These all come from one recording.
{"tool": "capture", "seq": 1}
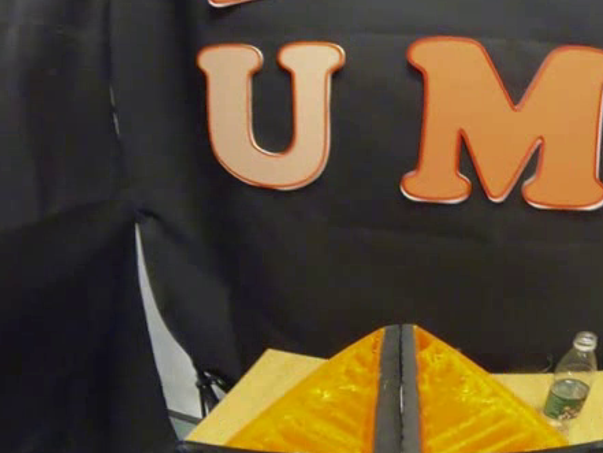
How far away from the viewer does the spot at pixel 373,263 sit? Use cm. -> about 81.4 centimetres
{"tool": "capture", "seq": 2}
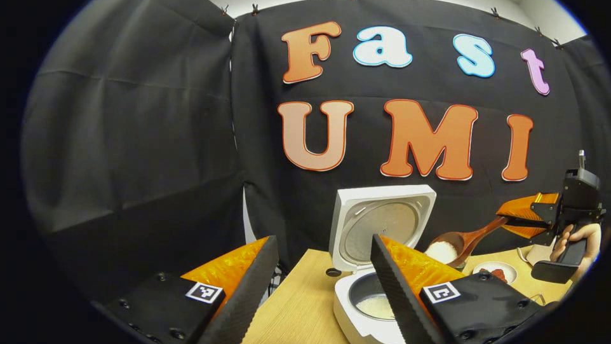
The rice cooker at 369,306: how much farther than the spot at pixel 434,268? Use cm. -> about 31.2 centimetres
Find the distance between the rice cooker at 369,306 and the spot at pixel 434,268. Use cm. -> about 46.7 centimetres
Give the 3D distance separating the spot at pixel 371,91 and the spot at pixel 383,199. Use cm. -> about 50.1 centimetres
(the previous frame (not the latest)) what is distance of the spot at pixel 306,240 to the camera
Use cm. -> about 85.6 centimetres
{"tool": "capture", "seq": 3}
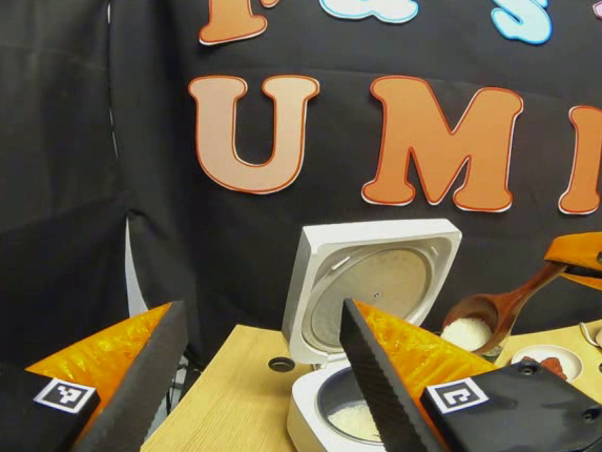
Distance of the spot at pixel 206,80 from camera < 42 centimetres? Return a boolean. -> false
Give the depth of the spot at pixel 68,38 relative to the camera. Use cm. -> about 52.8 centimetres
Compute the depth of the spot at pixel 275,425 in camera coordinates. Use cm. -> about 49.8 centimetres
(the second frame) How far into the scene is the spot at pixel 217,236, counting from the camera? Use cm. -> about 77.5 centimetres
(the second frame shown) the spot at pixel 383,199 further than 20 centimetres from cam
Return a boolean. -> true
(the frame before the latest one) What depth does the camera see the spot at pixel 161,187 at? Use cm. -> about 53.3 centimetres
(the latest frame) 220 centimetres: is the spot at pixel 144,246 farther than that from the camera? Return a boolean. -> false
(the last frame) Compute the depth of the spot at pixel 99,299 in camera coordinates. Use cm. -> about 75.6 centimetres
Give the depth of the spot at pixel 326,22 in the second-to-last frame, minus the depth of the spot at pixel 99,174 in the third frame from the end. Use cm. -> -23.6 centimetres
